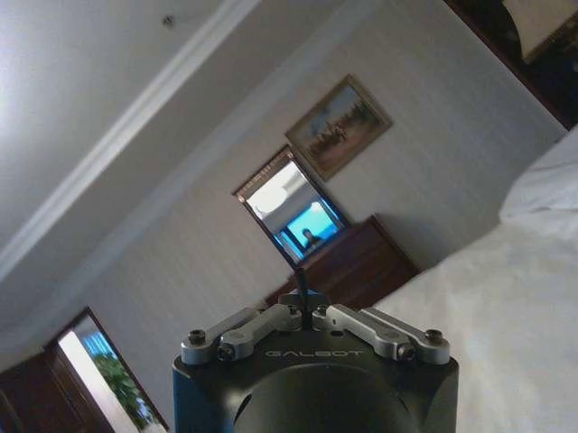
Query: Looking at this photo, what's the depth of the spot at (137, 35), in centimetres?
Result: That's 215 cm.
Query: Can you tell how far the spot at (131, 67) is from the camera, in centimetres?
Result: Its depth is about 231 cm.
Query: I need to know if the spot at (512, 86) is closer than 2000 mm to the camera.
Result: no
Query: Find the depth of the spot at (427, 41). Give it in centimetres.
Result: Somewhere near 302 cm.
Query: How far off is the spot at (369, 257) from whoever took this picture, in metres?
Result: The camera is 2.76 m from the spot at (369, 257).
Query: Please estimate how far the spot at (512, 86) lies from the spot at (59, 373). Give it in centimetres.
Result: They're about 553 cm apart.
